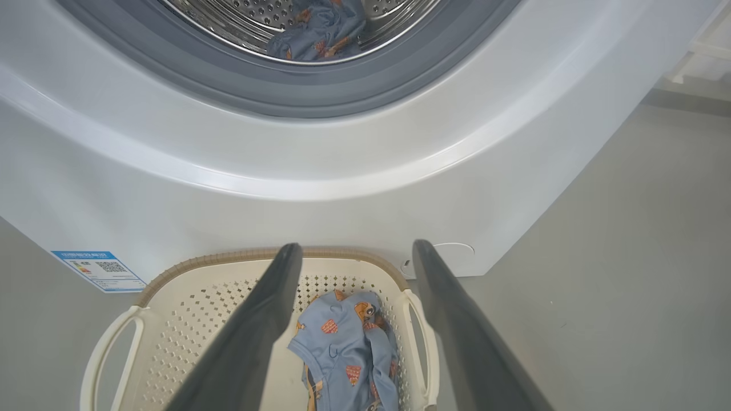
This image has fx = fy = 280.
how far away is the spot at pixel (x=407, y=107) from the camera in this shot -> 22.8cm
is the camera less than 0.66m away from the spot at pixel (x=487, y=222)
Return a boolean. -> true
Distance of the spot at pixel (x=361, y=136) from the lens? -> 24.5cm
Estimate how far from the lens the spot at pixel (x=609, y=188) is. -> 66.3cm
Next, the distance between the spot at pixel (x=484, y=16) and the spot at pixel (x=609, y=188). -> 72.1cm
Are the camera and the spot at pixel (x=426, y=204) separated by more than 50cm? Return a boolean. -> false
